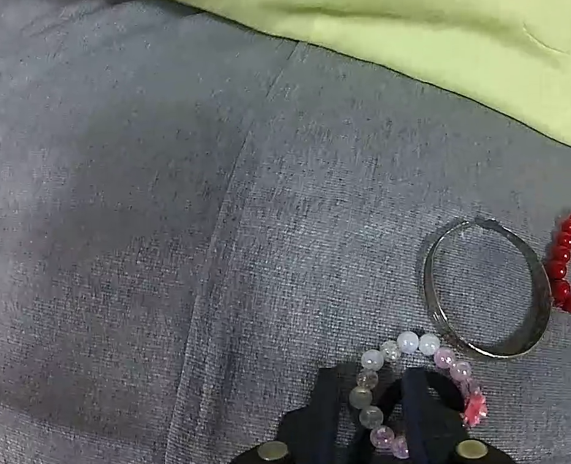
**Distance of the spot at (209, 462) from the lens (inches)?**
About 4.0 inches.

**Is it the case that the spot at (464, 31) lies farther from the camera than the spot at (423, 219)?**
Yes.

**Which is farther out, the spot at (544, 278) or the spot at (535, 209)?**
I'd go with the spot at (535, 209).

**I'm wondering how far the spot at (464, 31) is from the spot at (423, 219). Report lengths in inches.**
They're about 4.7 inches apart.

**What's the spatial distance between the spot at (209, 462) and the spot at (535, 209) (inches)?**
Just about 7.2 inches.

